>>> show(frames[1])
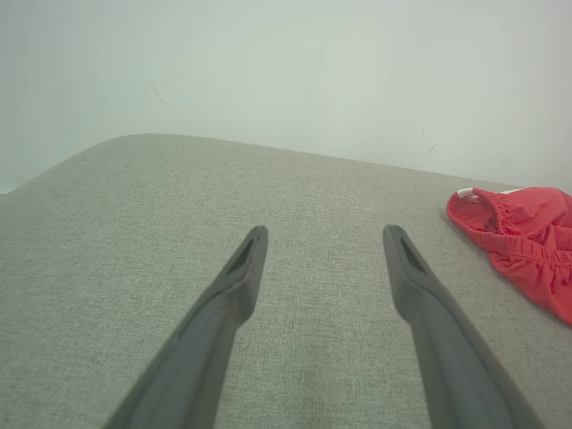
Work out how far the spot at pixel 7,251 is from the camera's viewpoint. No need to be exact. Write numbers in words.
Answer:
Twenty-four centimetres.
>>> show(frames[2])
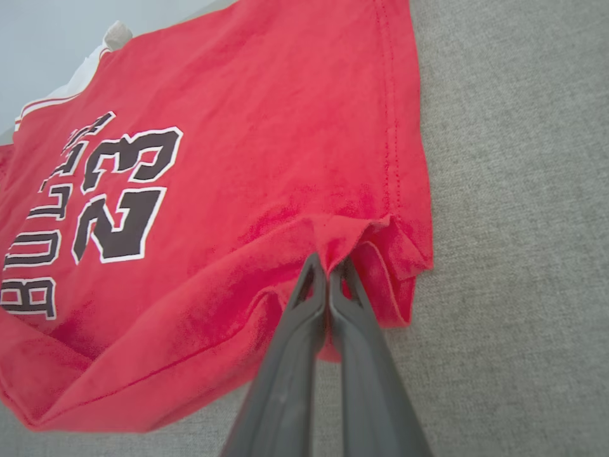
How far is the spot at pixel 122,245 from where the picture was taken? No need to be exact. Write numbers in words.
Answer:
Eighteen centimetres.
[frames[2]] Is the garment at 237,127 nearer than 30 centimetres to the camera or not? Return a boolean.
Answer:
True
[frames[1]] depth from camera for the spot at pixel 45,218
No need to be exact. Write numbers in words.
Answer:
Twenty-eight centimetres.
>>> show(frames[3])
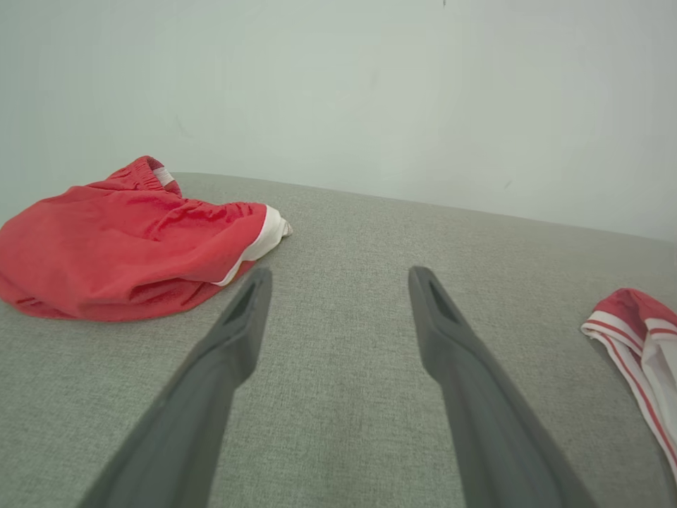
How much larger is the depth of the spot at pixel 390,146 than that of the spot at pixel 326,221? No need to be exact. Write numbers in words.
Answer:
Twenty-two centimetres.
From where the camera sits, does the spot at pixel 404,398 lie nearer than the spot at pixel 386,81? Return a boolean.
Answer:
True
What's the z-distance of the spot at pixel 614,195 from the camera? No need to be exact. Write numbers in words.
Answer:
Sixty centimetres.
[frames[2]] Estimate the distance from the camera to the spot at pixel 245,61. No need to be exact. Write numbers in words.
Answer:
Twenty-one centimetres.
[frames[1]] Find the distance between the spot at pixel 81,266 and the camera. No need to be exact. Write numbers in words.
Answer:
Twenty-three centimetres.
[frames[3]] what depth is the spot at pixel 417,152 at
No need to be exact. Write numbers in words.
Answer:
Fifty-nine centimetres.
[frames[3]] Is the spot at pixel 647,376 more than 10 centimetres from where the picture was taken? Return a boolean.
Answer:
True
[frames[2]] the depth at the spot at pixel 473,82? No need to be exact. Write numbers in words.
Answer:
Thirteen centimetres.
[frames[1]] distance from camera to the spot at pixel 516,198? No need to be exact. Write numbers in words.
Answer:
Twenty-eight centimetres.
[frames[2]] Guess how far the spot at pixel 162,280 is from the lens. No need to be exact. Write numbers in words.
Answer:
Sixteen centimetres.
